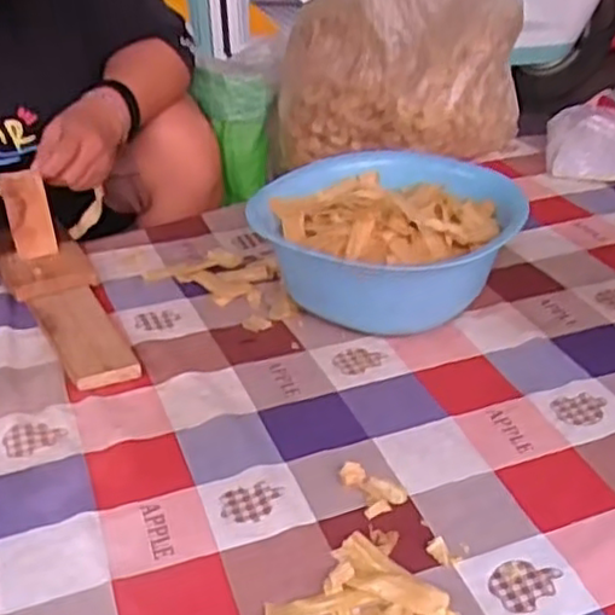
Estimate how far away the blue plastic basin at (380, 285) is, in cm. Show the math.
Edges: (245, 215), (529, 215)
Actual size ≈ 31.0 cm
Size in pixels = 529 - 245 = 284 px
Focal length ≈ 790 px
Distance from the camera = focal length · actual size / size in pixels = 790 · 31.0 / 284 = 86.2 cm
